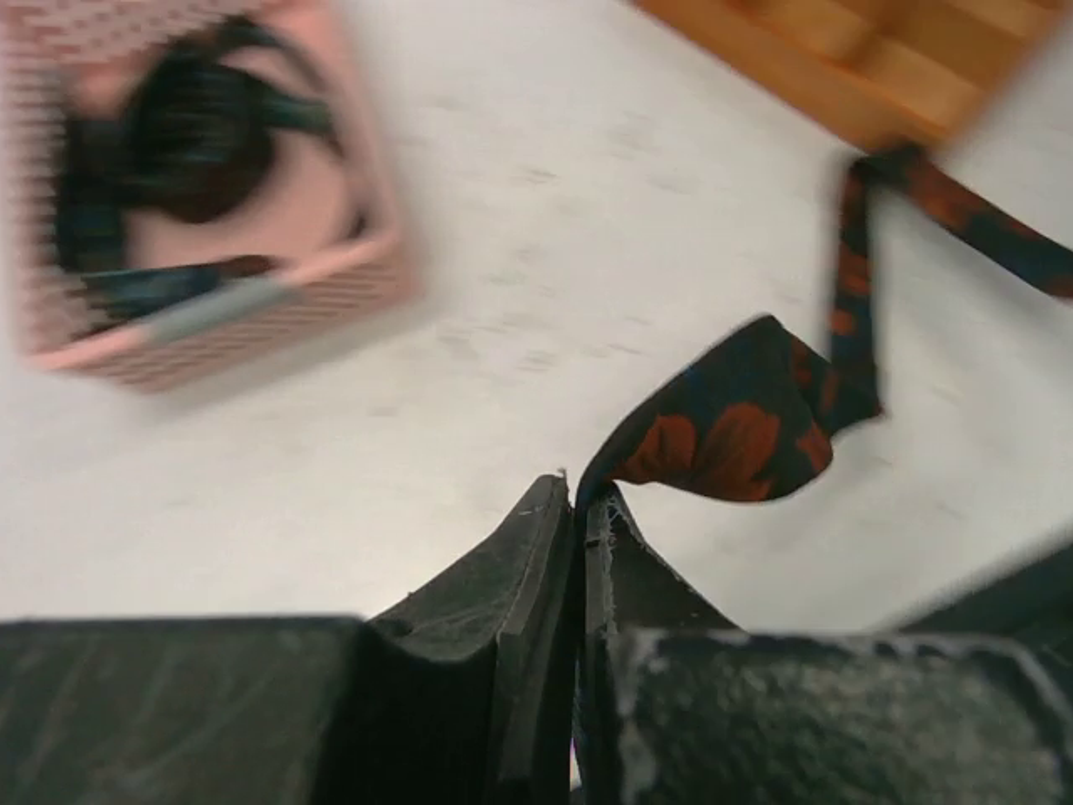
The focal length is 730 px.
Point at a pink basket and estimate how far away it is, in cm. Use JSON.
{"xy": [94, 41], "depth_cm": 50.5}
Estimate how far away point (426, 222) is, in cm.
48.6
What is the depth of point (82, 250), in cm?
44.5
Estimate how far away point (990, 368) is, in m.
0.424
